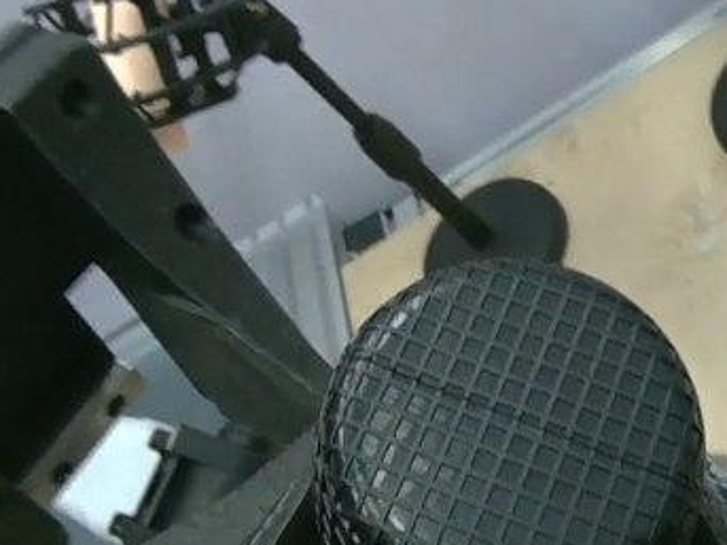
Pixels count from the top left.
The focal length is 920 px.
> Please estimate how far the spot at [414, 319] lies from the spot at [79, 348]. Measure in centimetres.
13.3 centimetres.
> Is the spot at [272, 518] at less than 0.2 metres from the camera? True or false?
True.
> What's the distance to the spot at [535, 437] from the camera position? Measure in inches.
4.1 inches.
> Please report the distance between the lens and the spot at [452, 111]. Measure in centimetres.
72.7 centimetres.
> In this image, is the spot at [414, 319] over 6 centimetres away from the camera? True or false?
True.
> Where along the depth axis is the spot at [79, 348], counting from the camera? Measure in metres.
0.227 metres.
